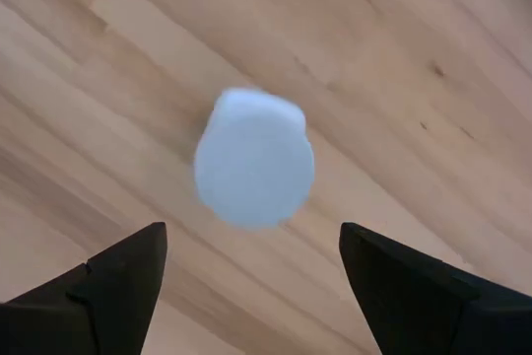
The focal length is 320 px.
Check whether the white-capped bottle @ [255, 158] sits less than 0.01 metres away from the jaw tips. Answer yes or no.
no
